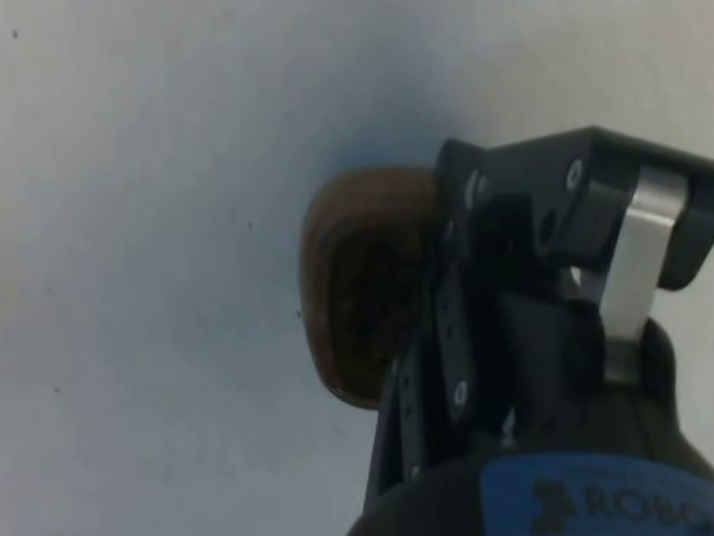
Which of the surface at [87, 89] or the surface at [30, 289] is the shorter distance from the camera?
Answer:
surface at [87, 89]
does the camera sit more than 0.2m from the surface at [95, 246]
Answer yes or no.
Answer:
yes
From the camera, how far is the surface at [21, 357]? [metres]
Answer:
0.41
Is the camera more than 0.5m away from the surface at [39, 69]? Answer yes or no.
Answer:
no
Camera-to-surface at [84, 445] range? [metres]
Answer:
0.46
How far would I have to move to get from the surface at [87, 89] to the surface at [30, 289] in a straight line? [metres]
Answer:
0.11
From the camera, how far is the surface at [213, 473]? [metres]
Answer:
0.48
